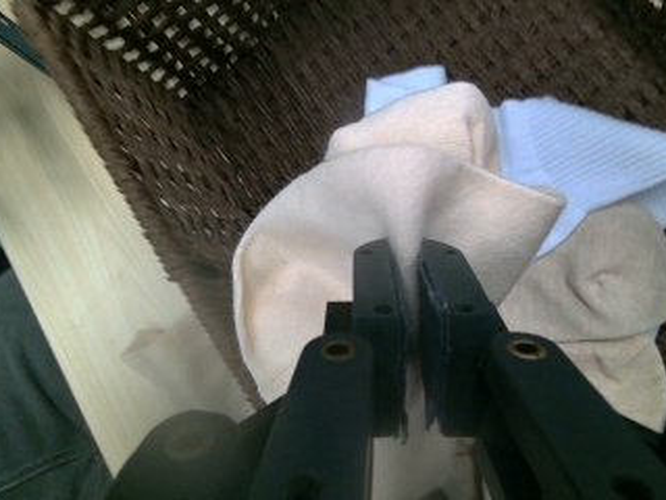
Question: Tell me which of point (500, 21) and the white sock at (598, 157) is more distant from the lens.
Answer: Point (500, 21).

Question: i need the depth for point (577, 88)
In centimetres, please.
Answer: 24.3 centimetres.

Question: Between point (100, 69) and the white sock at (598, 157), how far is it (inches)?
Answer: 9.6 inches.

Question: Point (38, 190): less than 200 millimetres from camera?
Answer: No.

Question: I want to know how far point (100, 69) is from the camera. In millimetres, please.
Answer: 223 millimetres.

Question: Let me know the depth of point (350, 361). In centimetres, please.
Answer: 6.7 centimetres.

